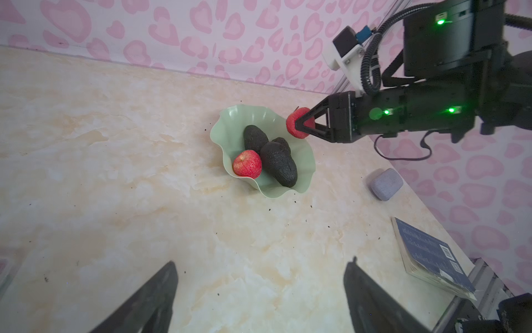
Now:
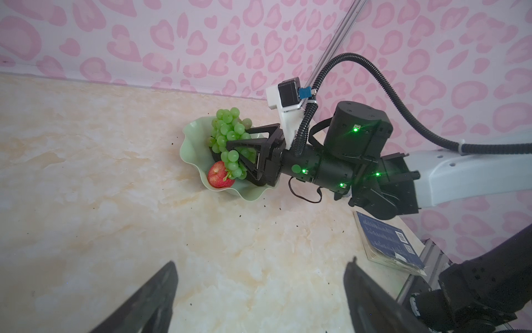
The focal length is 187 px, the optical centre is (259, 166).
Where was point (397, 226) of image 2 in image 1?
[442, 239]
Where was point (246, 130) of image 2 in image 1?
moved
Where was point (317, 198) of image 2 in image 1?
[352, 199]
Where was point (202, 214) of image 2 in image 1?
[232, 203]
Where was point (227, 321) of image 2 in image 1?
[254, 317]
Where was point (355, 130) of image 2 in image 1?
moved
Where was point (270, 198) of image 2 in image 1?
[301, 194]
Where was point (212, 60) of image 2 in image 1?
[248, 45]
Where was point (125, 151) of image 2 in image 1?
[161, 134]
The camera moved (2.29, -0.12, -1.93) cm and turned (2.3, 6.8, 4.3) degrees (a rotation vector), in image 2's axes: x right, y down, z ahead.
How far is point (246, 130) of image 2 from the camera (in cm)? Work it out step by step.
In image 1: it moved, so can't triangulate
Depth by eye ≈ 35.4 cm
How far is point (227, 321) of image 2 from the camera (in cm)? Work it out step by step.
In image 1: (254, 317)
Lens distortion: small, but non-square pixels can throw off triangulation
Depth by eye ≈ 26.8 cm
